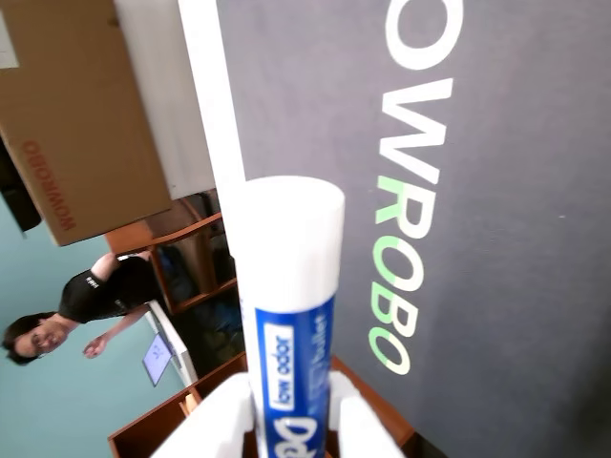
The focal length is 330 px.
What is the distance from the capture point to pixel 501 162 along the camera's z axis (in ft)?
0.462

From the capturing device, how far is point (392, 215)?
198 millimetres

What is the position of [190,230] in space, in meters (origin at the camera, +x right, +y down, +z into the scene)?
(-0.386, -0.011, 1.132)

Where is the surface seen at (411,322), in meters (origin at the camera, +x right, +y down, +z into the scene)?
(0.071, 0.059, 0.219)

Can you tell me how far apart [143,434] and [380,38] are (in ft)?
4.930

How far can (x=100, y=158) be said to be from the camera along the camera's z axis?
1.707 ft

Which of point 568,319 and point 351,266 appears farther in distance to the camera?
point 351,266

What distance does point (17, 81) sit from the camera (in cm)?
41.6

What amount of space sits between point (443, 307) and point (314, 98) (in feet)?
0.494

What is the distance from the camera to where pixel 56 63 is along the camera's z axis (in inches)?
17.15

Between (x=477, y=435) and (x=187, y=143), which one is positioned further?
(x=187, y=143)

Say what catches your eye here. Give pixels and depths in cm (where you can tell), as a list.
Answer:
- mat (516, 191): 14.1 cm
- blue marker (289, 286)
- cardboard box (67, 124): 47.2 cm
- person (91, 305): 113.1 cm

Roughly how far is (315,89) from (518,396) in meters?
0.210

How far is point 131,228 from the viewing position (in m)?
1.140

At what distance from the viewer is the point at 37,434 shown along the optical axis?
57.45 inches

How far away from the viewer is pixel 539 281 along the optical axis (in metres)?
0.146

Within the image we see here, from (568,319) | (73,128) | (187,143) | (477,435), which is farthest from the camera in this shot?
(187,143)

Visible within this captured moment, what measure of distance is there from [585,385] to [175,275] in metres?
1.264
